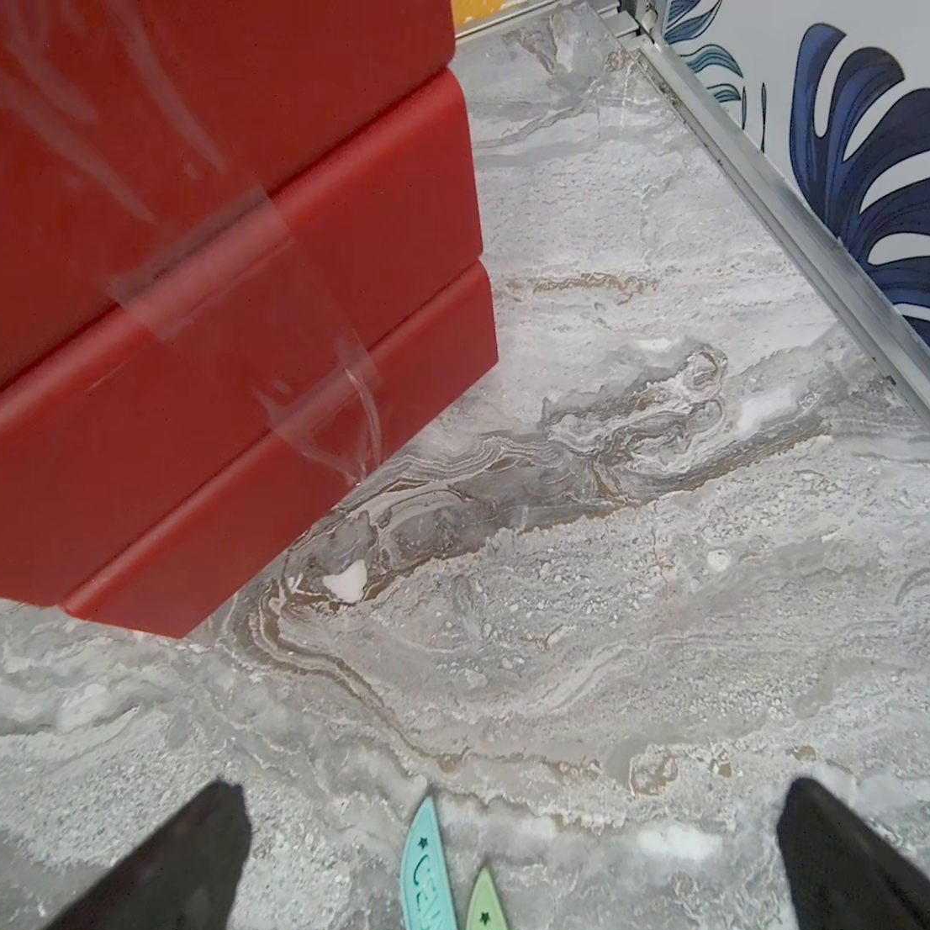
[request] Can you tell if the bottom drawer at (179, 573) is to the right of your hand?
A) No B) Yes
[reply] A)
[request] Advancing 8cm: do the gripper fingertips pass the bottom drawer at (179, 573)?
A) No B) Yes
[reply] A)
